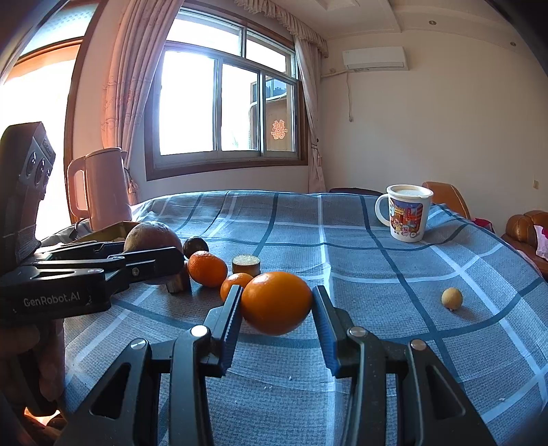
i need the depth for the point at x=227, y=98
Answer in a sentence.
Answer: The depth is 1.52 meters.
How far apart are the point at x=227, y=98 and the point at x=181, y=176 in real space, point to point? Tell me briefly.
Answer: Approximately 0.86 meters.
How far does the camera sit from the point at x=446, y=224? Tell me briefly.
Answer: About 0.33 meters from the camera.
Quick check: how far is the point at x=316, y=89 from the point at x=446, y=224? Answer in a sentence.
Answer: It comes to 2.45 meters.
